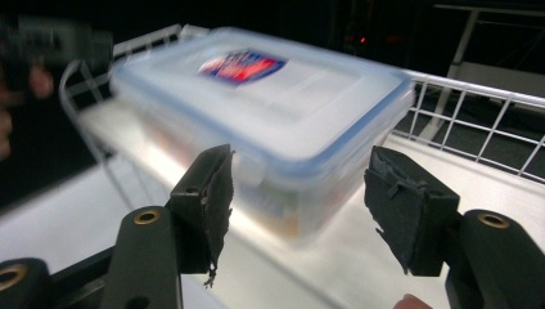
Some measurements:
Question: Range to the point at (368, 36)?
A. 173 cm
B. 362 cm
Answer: A

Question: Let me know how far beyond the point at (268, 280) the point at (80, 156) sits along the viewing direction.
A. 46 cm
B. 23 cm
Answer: B

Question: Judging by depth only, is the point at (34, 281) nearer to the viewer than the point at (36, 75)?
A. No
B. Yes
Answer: B

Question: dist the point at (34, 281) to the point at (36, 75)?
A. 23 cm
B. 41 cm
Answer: A

